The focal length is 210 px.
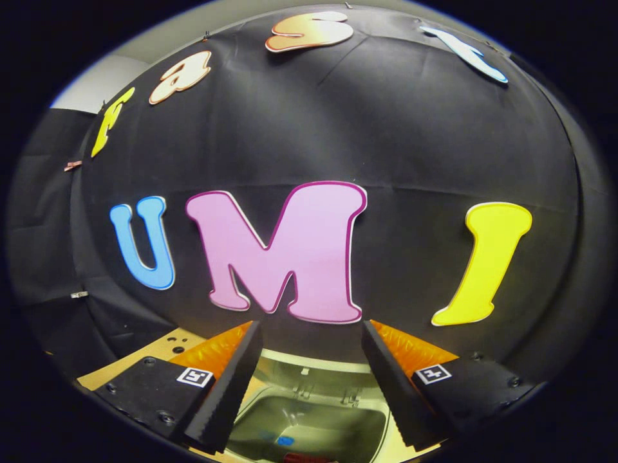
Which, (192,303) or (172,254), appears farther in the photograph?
(192,303)

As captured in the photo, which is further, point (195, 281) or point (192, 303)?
point (192, 303)

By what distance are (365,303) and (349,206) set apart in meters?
0.20

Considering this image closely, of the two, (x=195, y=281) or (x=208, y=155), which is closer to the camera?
(x=208, y=155)

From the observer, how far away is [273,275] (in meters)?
0.36

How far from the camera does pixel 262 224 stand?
34.1cm

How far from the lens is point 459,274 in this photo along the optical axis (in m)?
0.28

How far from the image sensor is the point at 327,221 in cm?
31.0

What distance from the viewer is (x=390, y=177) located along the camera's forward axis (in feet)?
0.90

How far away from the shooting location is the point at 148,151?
36.9cm

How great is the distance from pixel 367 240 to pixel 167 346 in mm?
871

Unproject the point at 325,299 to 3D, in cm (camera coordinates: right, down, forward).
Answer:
(3.0, 14.0, 35.3)

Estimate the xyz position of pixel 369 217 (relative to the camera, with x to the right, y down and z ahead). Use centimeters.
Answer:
(8.9, -2.5, 29.5)

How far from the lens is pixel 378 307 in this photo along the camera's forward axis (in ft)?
1.11

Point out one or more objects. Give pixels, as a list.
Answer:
- open bin [309,424]

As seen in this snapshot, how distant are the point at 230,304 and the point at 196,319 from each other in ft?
0.79

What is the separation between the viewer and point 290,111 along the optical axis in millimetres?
291

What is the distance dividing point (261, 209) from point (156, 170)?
1.038 ft
